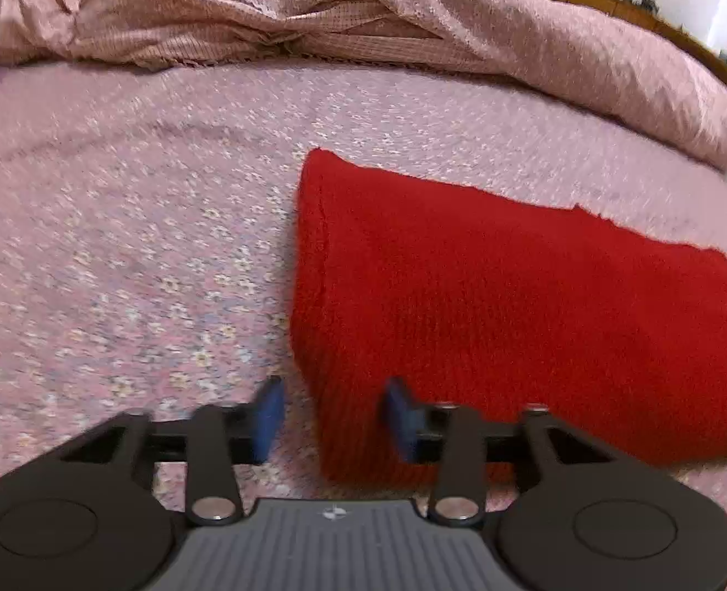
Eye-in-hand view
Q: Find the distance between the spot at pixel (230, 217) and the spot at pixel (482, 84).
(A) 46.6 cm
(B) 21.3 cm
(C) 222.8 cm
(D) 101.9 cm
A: (A) 46.6 cm
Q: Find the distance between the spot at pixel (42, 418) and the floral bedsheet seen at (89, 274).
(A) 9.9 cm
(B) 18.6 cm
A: (A) 9.9 cm
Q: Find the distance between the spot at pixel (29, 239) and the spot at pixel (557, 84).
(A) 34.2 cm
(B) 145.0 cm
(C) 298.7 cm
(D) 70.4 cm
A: (D) 70.4 cm
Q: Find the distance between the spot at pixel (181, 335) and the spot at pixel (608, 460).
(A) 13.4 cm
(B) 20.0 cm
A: (B) 20.0 cm
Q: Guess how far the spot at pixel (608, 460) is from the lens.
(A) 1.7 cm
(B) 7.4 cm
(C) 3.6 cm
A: (B) 7.4 cm
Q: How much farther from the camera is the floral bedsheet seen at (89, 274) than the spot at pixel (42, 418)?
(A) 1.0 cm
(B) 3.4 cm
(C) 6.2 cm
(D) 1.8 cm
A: (C) 6.2 cm
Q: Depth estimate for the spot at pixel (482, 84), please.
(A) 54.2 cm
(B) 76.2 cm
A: (A) 54.2 cm
